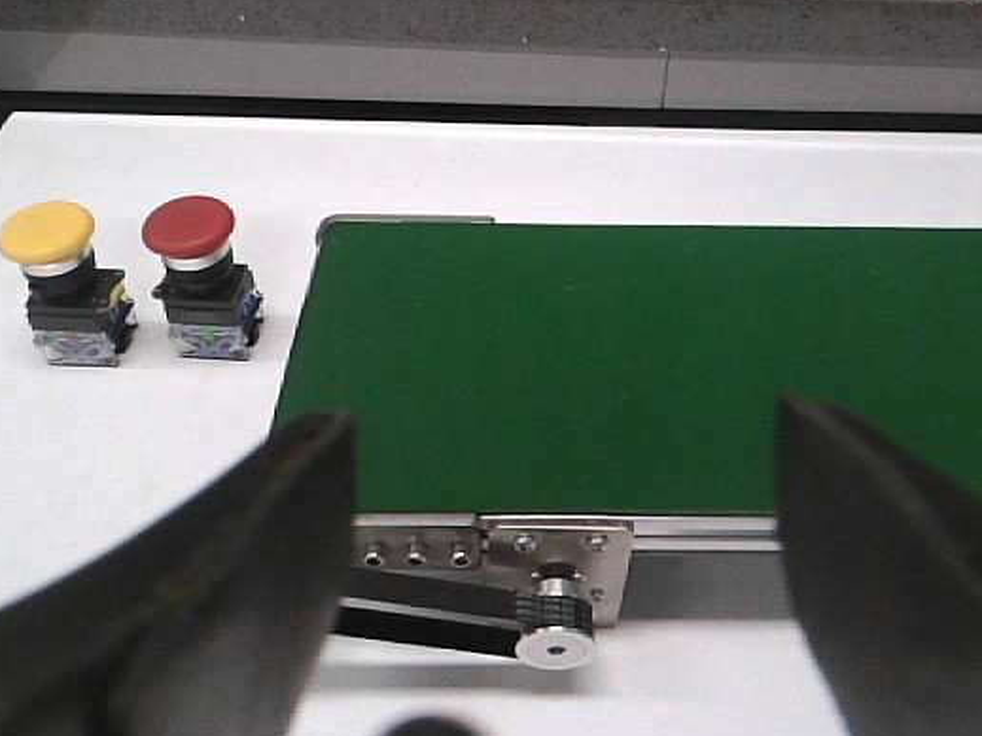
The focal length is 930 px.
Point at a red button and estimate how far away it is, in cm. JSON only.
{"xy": [193, 226], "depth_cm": 40.5}
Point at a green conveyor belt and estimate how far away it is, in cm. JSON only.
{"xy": [517, 368], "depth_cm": 36.0}
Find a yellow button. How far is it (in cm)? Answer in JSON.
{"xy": [46, 231], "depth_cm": 39.9}
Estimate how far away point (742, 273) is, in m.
0.403
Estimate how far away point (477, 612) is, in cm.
30.7
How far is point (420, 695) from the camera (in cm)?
33.2
